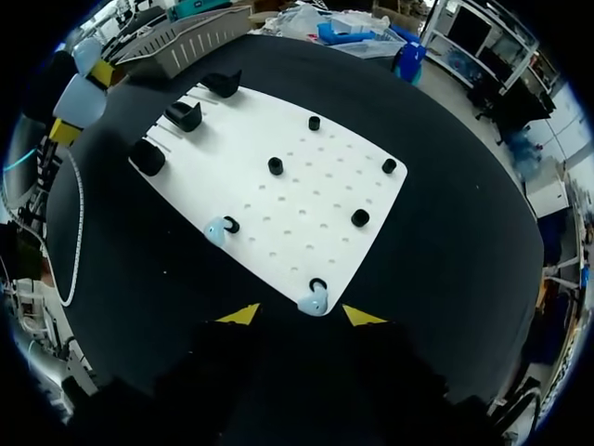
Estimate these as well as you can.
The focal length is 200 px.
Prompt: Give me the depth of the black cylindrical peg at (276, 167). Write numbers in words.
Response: Fifteen centimetres

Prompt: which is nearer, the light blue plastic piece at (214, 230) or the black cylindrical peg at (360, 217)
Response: The light blue plastic piece

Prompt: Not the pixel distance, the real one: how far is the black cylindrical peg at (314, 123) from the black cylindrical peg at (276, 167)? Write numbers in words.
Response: Six centimetres

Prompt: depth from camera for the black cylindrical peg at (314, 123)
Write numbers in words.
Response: Sixteen centimetres

